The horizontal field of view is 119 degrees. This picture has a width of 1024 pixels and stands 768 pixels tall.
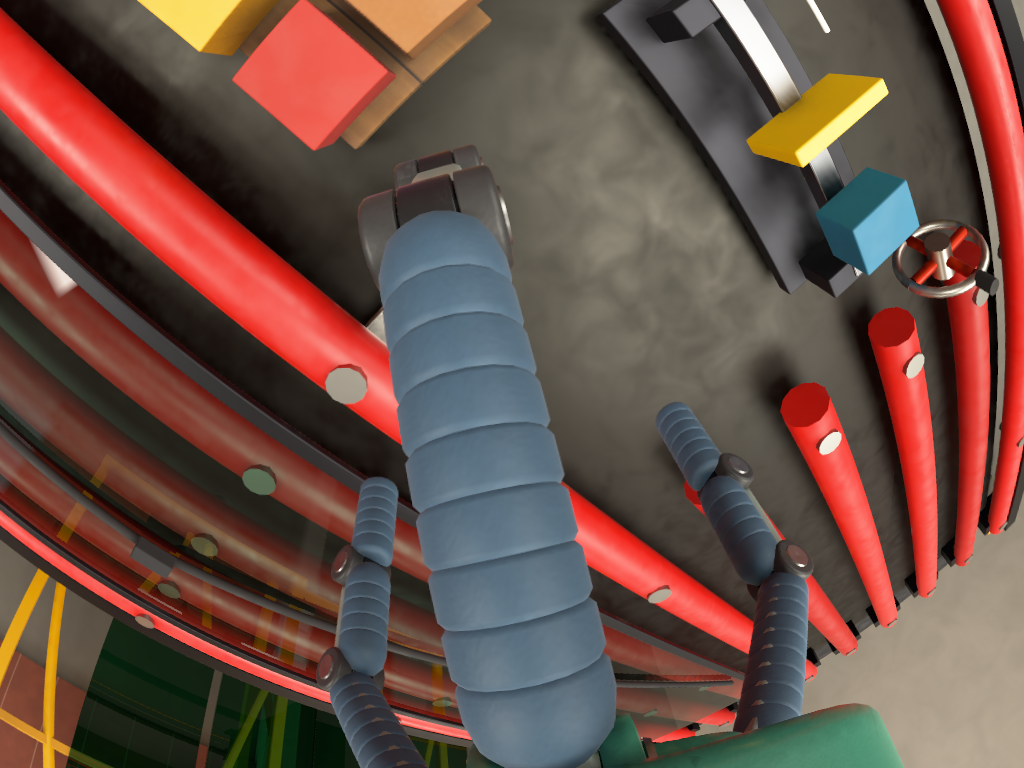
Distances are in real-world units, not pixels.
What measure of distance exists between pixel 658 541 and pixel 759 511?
61.8 cm

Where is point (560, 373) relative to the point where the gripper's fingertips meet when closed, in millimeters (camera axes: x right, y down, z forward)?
(54, -10, 348)

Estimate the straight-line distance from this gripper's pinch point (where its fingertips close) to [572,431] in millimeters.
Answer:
404

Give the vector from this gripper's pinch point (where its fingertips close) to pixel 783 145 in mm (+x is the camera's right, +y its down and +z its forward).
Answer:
(194, -167, 106)

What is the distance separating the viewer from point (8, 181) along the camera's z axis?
0.301 meters

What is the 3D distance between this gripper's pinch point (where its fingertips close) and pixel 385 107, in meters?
0.283

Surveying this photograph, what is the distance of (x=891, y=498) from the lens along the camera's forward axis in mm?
790

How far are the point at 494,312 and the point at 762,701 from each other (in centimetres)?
10.2

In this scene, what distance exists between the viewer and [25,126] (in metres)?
0.222

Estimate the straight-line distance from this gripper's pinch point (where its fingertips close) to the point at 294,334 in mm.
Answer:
256

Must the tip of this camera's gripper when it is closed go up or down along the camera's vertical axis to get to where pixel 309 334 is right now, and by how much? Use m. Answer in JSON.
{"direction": "up", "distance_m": 0.039}

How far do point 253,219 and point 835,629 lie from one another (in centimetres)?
136.5

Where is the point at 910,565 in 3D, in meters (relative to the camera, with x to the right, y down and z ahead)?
(1.154, 0.526, 1.027)

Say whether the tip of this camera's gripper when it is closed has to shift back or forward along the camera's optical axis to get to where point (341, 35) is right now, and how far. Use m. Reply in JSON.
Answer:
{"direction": "forward", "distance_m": 0.076}

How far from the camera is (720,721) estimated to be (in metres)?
1.175

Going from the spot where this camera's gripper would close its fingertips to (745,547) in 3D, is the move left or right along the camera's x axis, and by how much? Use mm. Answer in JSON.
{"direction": "right", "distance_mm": 73}

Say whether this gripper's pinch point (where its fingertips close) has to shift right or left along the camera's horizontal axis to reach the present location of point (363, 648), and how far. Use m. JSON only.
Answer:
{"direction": "left", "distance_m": 0.042}

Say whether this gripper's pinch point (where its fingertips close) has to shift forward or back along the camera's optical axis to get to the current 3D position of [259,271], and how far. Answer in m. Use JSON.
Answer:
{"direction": "forward", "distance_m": 0.166}

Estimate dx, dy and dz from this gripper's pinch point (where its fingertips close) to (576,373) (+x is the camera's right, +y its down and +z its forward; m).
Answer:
(0.072, -0.010, 0.350)

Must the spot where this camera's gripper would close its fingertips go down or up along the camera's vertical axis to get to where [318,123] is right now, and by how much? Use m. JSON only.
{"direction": "up", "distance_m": 0.175}
